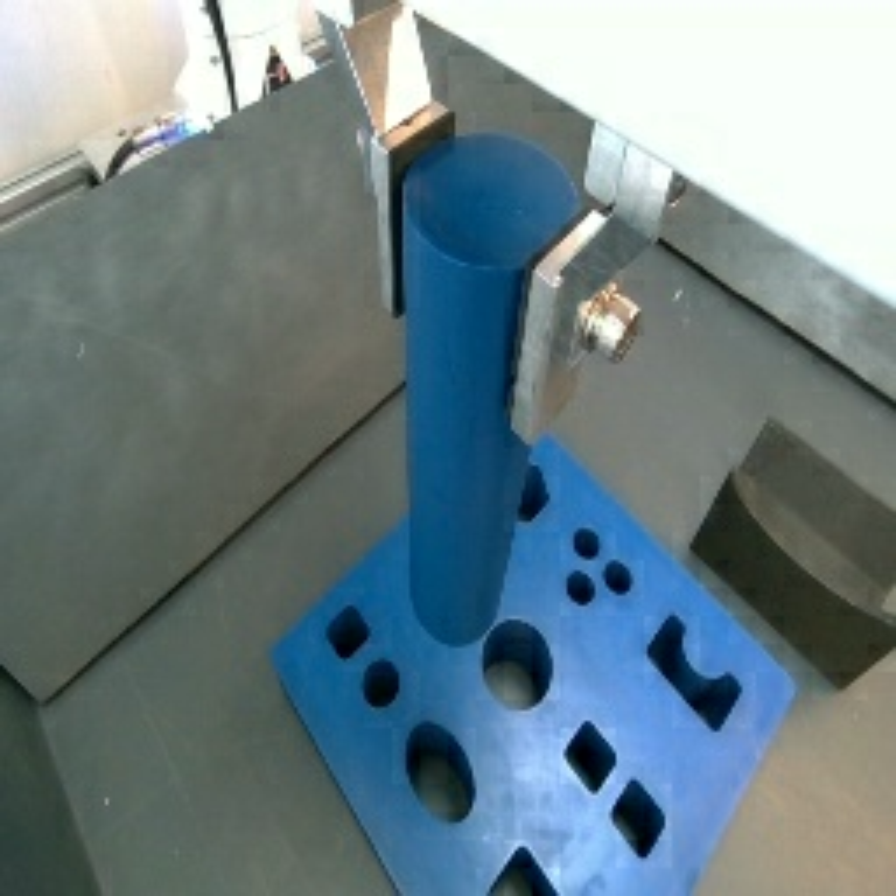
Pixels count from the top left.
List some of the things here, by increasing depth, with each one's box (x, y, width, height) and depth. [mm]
1. blue board with holes: [273, 438, 521, 458]; 310 mm
2. black curved block: [693, 420, 203, 266]; 417 mm

